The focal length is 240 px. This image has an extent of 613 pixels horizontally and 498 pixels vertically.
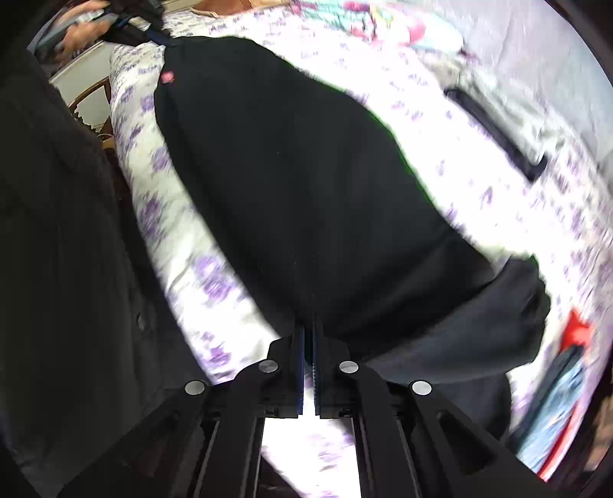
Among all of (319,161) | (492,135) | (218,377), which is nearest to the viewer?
(218,377)

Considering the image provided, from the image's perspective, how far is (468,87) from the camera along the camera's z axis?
11.25 inches

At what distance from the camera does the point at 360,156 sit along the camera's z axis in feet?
0.656

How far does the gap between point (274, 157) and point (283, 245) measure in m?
0.085

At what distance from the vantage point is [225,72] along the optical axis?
0.745ft

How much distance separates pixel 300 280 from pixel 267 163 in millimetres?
108

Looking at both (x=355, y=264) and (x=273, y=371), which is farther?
(x=355, y=264)

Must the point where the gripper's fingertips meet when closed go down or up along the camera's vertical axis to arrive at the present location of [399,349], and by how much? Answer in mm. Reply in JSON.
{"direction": "down", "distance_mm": 32}

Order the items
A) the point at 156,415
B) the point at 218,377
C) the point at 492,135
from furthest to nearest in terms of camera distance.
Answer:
the point at 492,135, the point at 218,377, the point at 156,415

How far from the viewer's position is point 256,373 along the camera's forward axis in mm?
72

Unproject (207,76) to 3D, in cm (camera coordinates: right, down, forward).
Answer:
(-13.4, -24.6, 22.1)

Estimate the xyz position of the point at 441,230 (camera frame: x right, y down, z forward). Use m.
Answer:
(0.127, -0.029, 0.198)

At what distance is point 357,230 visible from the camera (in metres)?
0.186

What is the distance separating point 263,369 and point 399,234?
0.521 feet

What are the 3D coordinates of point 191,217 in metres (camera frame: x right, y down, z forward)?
(-0.100, -0.037, 0.183)

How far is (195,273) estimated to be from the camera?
171 mm

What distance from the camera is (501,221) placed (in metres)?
0.235

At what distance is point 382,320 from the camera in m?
0.170

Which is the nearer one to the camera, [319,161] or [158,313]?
[158,313]

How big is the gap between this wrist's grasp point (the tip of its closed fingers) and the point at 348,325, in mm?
48

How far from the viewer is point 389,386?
70 millimetres

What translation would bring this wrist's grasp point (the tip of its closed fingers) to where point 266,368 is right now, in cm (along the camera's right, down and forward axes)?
(-1.6, 0.1, -5.4)

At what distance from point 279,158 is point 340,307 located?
0.138m

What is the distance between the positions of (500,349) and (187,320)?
296mm

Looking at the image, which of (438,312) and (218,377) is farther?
(438,312)

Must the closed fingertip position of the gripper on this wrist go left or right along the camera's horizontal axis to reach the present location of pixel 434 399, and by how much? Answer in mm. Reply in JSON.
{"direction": "right", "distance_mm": 39}
